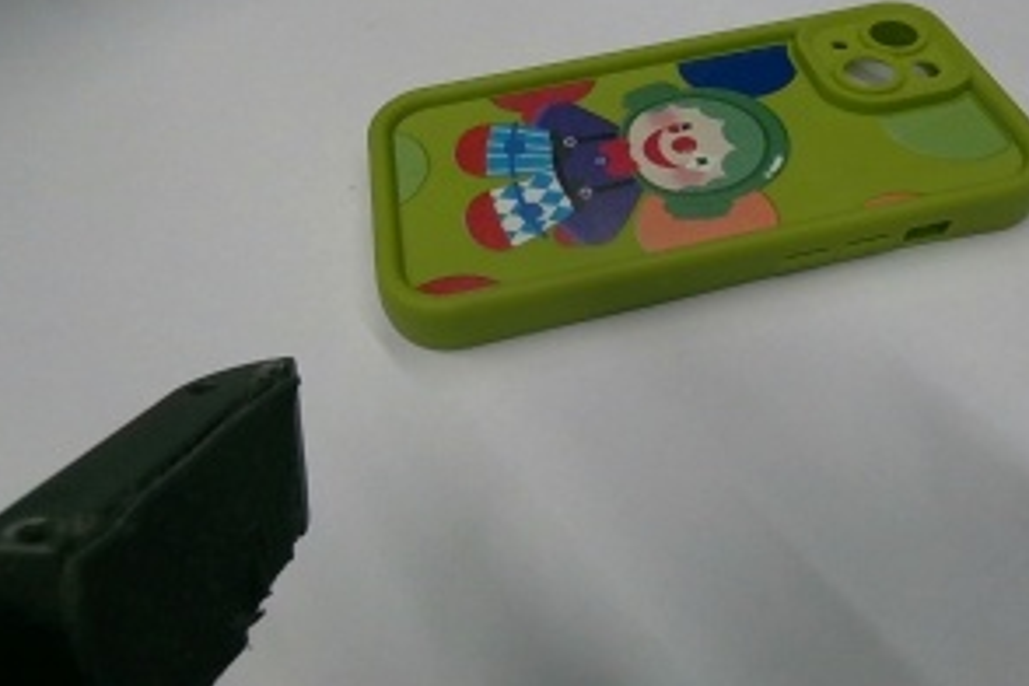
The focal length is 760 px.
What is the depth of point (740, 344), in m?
0.16
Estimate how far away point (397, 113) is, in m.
0.19
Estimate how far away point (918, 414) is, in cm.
14.5
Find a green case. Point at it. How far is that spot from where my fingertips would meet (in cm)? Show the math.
Where the fingertips would meet: at (658, 369), depth ≈ 11.2 cm
Green case: at (621, 180), depth ≈ 17.2 cm
Forward = object depth − fingertip depth = 17.2 − 11.2 = 6.0 cm
Right of the fingertips ≈ -0.4 cm
Down from the fingertips ≈ -3.9 cm
Distance = √(forward² + right² + down²) = √(6.0² + (-0.4)² + (-3.9)²) = 7.2 cm
